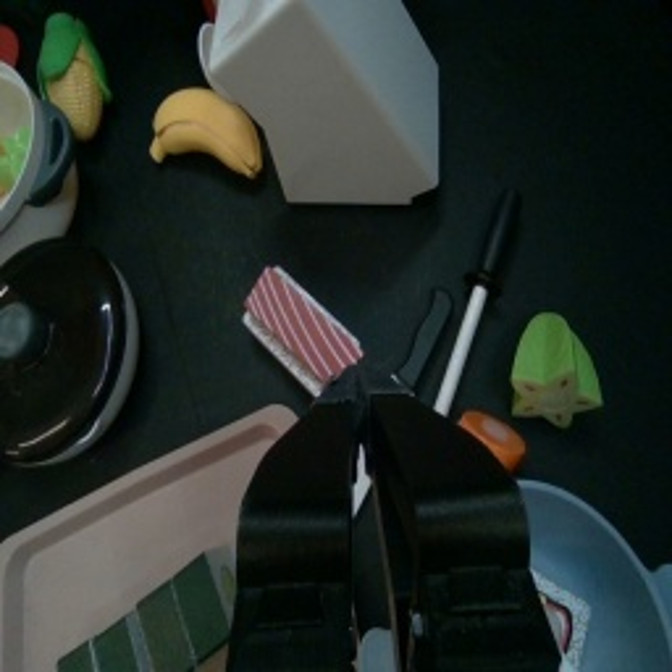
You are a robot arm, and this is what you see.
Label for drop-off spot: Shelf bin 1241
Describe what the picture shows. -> A black gripper reaches over a dark surface with toy food, including a banana and corn, along with a pink tray, a blue bowl, a dark lid and a white block-shaped object.
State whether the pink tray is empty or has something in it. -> has something in it
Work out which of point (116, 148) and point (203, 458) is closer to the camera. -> point (203, 458)
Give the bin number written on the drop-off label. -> 1241
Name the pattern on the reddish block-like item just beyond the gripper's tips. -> white stripes
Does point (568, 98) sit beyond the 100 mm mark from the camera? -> yes
